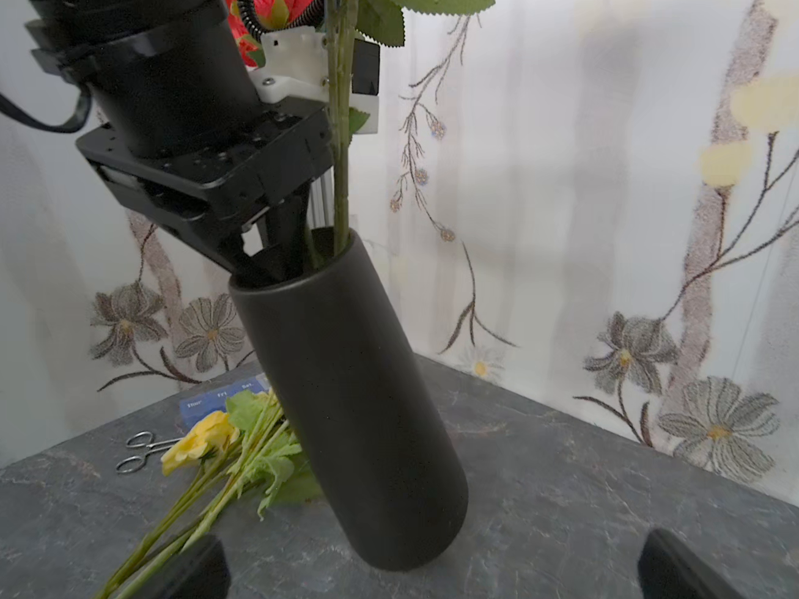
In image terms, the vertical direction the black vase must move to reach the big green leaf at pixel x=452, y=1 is up.
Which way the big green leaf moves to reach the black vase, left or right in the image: left.
